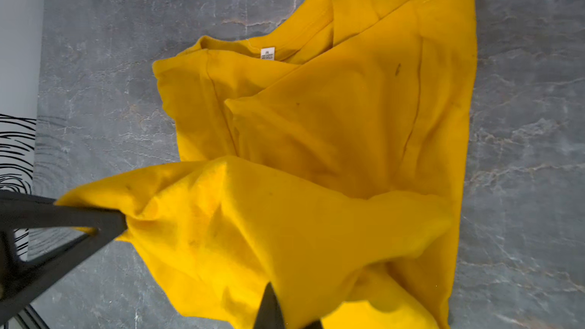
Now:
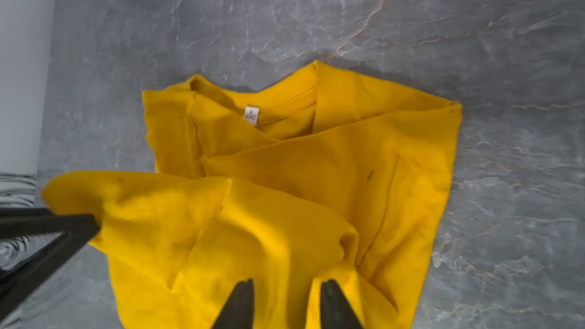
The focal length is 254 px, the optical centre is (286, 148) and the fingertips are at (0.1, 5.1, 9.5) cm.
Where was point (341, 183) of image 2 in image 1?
[370, 87]
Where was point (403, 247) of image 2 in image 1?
[443, 121]
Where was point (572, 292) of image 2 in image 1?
[582, 144]
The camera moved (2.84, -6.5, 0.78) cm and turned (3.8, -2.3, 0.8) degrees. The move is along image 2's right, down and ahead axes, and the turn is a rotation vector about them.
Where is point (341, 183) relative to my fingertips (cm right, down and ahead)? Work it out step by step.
Same point in image 1: (370, 87)
Lens distortion: small, but non-square pixels can throw off triangulation
Depth by eye ≈ 17.8 cm
Right of the camera ≈ 3.8 cm
Down from the camera ≈ 2.3 cm
From the fingertips = (right, down, depth) - fingertips = (3.8, 2.3, 17.8) - (0.1, 5.1, 9.5) = (3.7, -2.8, 8.3) cm
Between the fingers? no
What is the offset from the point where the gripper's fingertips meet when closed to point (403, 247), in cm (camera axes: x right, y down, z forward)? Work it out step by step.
Same point in image 1: (443, 121)
Lens distortion: small, but non-square pixels can throw off triangulation
Depth by eye ≈ 16.2 cm
Right of the camera ≈ 7.5 cm
Down from the camera ≈ 5.9 cm
From the fingertips = (right, down, depth) - fingertips = (7.5, 5.9, 16.2) - (0.1, 5.1, 9.5) = (7.4, 0.8, 6.7) cm
Between the fingers? no
